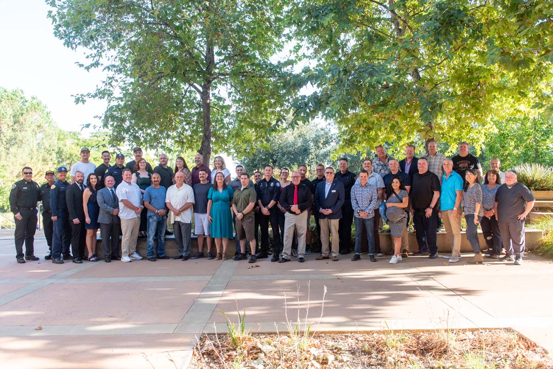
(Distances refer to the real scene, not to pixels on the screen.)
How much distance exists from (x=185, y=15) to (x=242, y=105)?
3012 millimetres

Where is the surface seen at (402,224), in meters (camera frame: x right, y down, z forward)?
(2.55, 0.81, 8.09)

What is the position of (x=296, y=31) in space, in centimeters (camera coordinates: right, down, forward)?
(52, -403, 1048)

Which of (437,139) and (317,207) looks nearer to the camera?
(317,207)

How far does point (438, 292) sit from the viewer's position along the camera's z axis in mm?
5695

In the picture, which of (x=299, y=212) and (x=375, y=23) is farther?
(x=375, y=23)

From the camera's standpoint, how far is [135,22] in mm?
10367

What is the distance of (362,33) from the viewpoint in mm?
10109

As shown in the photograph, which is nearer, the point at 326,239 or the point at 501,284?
the point at 501,284

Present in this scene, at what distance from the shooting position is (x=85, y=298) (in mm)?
5855

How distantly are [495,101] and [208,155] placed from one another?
27.4ft

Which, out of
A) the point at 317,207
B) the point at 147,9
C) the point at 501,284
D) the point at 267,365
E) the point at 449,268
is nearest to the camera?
the point at 267,365

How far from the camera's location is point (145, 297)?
579cm

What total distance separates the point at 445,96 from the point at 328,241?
3.86 m

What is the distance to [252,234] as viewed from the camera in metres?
8.71

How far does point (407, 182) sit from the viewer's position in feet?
28.2

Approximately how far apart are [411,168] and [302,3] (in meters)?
5.21

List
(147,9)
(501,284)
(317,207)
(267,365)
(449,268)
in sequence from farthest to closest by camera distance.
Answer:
1. (147,9)
2. (317,207)
3. (449,268)
4. (501,284)
5. (267,365)

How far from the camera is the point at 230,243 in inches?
370

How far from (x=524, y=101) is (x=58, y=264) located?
1197 cm

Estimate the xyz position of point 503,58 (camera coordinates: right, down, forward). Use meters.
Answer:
(3.50, -1.94, 6.15)

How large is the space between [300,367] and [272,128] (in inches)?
204

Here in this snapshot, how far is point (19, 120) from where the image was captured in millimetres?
48781
